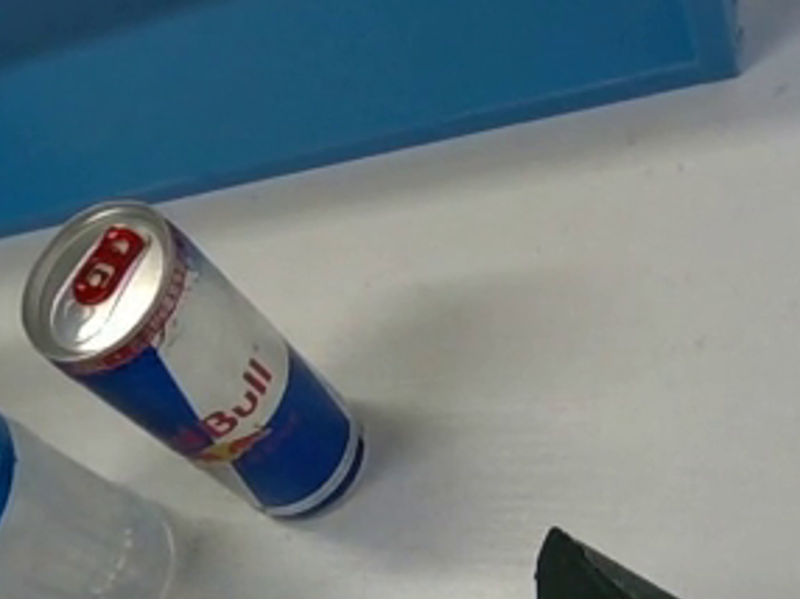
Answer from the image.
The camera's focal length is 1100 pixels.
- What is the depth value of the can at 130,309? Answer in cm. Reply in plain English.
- Along the camera's viewing axis, the can at 130,309 is 30.0 centimeters out.
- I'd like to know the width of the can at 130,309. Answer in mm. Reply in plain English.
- The can at 130,309 is approximately 49 millimeters in width.
